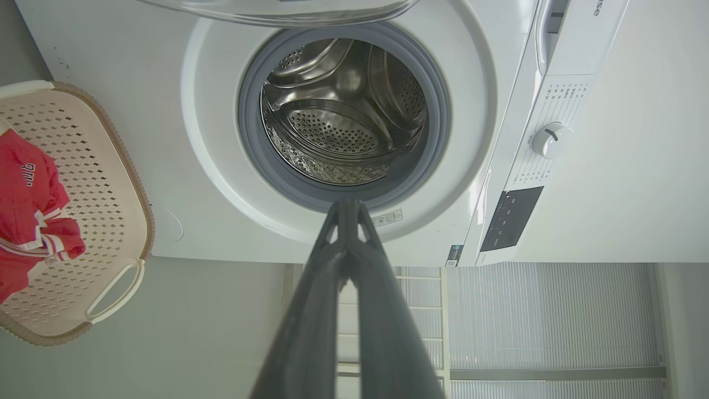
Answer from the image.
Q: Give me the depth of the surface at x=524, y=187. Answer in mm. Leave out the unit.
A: 484
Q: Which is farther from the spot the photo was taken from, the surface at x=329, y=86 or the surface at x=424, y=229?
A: surface at x=329, y=86
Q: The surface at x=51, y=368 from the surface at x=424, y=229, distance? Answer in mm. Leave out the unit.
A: 680
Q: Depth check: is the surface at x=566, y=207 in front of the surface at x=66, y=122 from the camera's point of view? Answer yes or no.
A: No.
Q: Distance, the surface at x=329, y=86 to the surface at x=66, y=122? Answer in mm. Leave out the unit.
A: 566
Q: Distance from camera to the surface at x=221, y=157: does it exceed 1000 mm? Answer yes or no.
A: No.
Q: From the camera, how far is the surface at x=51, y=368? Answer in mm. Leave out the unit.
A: 413
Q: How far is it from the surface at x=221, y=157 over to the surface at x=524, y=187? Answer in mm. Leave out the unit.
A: 541
